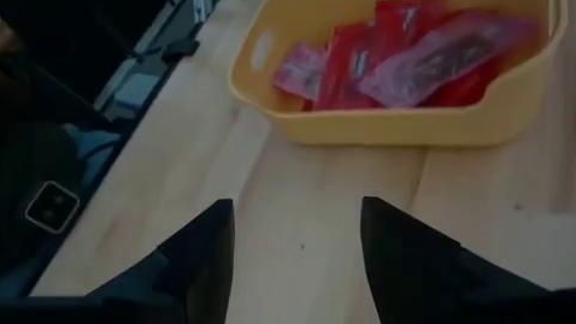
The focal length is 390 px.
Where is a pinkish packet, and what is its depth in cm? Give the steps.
Position in the image: (480, 34)
Edges: (372, 97), (513, 17)
Size in the image = sqrt((513 - 372)^2 + (97 - 17)^2) = 162 px
Actual size ≈ 11.4 cm
Depth = focal length * actual size / size in the image = 390 * 11.4 / 162 = 27.4 cm
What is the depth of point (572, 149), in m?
0.224
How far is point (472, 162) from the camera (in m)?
0.248
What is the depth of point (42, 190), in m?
0.393
